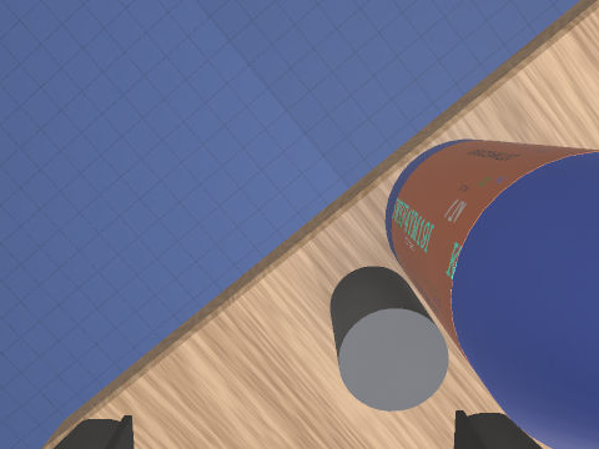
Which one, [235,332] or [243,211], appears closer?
[235,332]

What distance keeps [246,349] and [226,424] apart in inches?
1.33

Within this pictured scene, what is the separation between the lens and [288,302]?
21.0 centimetres

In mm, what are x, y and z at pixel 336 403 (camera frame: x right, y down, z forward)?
(15, 72, 218)

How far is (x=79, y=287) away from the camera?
0.874 metres

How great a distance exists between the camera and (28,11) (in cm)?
79.6

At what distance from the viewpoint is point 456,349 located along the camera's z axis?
0.214 m

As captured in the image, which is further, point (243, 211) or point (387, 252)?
point (243, 211)

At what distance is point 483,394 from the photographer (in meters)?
0.217

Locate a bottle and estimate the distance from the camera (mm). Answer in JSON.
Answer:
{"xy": [562, 283], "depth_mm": 85}

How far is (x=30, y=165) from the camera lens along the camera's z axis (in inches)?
32.96

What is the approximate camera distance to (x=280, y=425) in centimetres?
22.0

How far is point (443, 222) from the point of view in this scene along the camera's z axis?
13.0 cm

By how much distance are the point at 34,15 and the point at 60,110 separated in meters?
0.140

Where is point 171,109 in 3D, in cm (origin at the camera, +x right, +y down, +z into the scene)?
(-19.5, -17.6, 82.1)

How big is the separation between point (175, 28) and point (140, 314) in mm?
455

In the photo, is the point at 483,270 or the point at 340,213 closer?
the point at 483,270

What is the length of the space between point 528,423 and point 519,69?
0.453 feet

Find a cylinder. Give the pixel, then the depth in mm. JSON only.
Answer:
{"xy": [386, 341], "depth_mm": 162}
